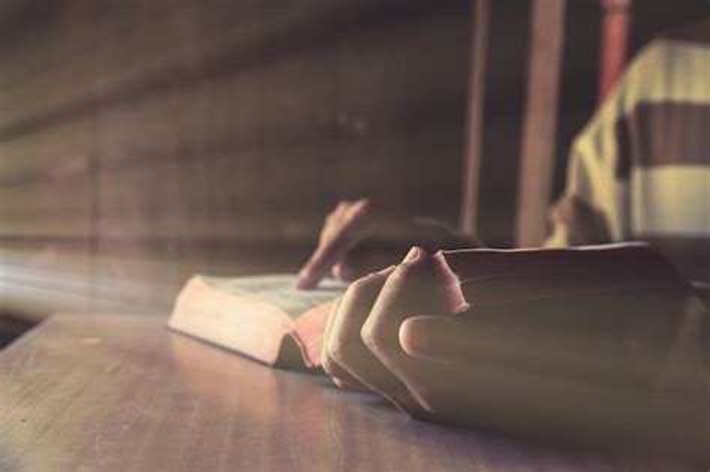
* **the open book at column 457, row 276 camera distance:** 630 mm
